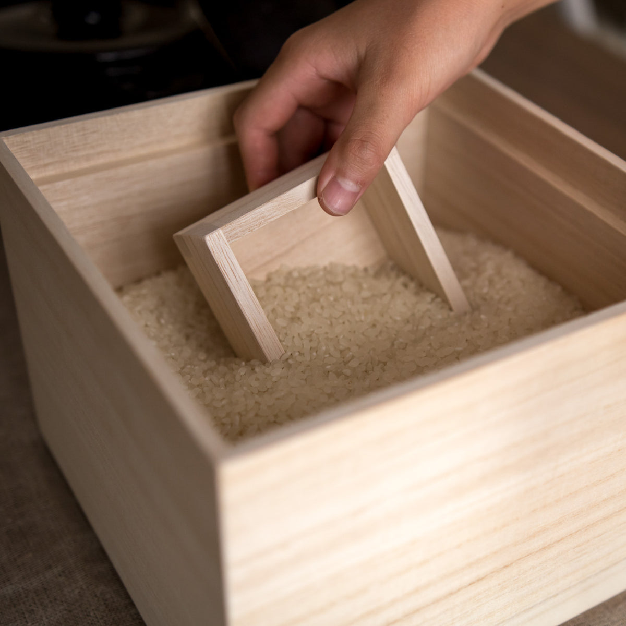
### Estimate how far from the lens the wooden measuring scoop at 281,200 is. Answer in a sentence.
Relative to the camera, the wooden measuring scoop at 281,200 sits at a depth of 42.6 cm.

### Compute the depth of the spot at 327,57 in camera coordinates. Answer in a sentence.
From where the picture was taken, the spot at 327,57 is about 46.6 cm away.

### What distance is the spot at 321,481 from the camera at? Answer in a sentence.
Along the camera's viewing axis, the spot at 321,481 is 32.5 cm out.

